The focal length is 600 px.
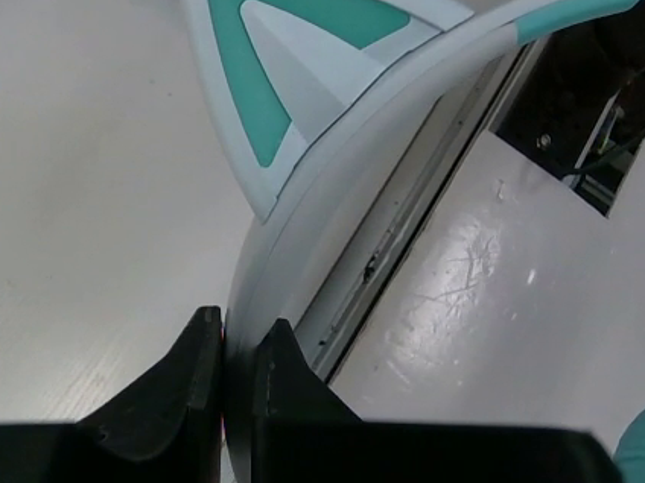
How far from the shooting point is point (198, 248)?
1.431ft

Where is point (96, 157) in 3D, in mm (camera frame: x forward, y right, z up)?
(433, -168, 63)

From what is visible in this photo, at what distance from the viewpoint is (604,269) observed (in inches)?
20.10

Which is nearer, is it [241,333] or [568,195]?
[241,333]

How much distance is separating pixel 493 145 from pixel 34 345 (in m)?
0.390

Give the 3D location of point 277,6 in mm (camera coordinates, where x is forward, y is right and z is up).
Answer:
(105, -8, 41)

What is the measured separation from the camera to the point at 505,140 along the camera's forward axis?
1.687ft

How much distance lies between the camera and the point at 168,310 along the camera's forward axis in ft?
1.379

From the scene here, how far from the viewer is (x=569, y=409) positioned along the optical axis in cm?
47.3

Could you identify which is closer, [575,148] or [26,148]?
[26,148]

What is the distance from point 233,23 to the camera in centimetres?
10.5

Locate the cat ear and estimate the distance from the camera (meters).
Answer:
[285, 56], 0.106 meters

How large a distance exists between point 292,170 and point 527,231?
1.393 ft

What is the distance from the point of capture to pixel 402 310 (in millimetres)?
460

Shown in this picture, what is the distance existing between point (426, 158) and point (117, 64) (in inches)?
10.12

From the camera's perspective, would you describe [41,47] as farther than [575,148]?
No

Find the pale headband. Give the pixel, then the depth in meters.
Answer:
(391,117), 0.109 meters

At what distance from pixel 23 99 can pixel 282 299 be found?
392 mm

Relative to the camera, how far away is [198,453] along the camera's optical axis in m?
0.070
